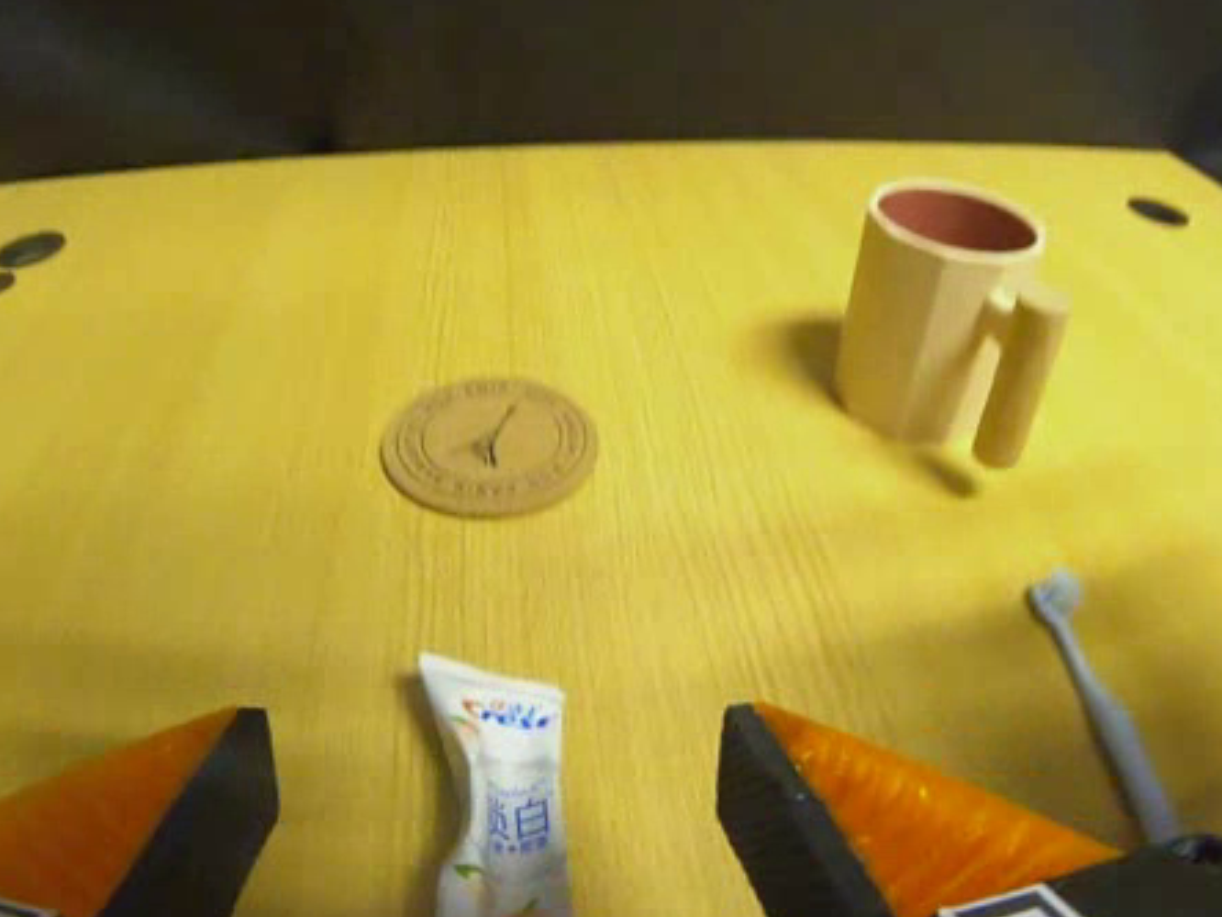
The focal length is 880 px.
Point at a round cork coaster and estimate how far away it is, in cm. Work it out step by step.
Position in the image: (494, 441)
Endpoints: (383, 447), (595, 447)
Size in the image = 595 − 383 = 212 px
Actual size ≈ 8.8 cm
Distance = focal length × actual size ÷ size in the image = 880 × 8.8 ÷ 212 = 36.5 cm
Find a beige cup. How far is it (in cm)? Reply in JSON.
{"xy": [948, 309], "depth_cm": 31.1}
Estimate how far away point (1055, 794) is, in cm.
20.0
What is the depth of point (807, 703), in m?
0.25
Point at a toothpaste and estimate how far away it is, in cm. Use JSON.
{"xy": [507, 882], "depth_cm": 19.1}
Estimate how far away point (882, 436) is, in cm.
36.3
